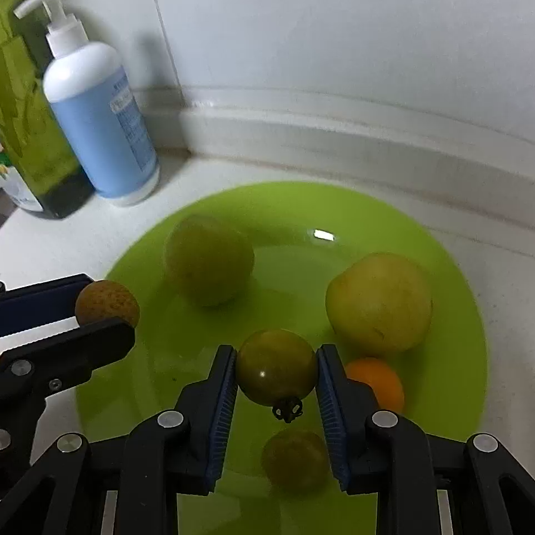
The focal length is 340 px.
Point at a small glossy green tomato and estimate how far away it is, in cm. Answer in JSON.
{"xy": [276, 366], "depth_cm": 10.8}
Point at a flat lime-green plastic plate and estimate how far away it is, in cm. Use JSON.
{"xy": [453, 398], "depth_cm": 13.7}
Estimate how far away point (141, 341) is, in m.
0.182
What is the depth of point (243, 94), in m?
0.247
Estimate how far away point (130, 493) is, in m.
0.052
